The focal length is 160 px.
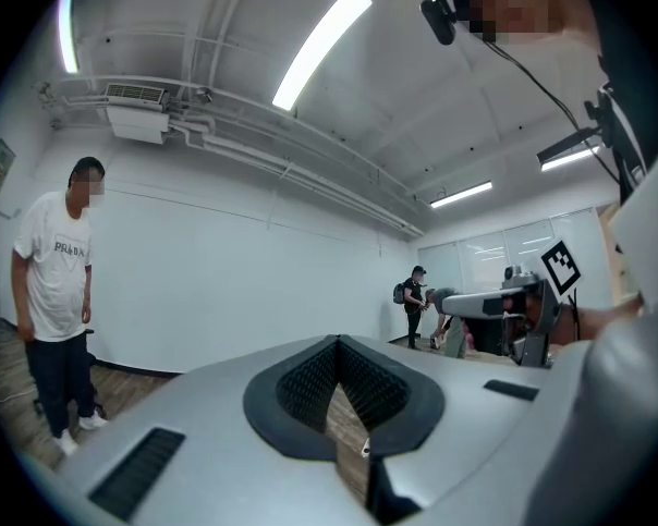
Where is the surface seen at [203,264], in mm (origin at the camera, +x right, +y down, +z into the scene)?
(-1519, 22, 1730)

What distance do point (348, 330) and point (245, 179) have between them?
2.97 metres

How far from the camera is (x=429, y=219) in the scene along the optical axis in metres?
3.93

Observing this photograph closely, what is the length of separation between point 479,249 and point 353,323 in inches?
127.03

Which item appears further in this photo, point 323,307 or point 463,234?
point 463,234

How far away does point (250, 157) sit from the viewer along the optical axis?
1768 millimetres

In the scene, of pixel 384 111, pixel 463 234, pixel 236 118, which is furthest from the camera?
pixel 463 234

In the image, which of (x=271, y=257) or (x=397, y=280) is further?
(x=397, y=280)

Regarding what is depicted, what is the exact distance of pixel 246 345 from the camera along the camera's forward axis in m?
1.87

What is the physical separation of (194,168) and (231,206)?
0.81 m

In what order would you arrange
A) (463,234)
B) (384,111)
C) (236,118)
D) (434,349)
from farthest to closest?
(463,234) > (434,349) > (384,111) > (236,118)

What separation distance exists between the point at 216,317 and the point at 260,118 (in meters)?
2.78

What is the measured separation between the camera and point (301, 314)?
2354mm

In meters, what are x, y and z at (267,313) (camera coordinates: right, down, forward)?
(-0.821, 0.670, 2.091)

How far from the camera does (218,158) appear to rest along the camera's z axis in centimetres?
192.9

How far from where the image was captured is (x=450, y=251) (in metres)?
3.43

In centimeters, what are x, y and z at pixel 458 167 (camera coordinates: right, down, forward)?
(258.6, -192.6, 247.7)

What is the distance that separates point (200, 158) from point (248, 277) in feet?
6.13

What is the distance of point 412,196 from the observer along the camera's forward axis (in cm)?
382.3

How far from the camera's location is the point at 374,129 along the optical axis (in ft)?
7.32

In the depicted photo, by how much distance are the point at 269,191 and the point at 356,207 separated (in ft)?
4.96

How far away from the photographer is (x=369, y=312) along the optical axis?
123.72 inches

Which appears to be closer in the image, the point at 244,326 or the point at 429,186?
the point at 244,326
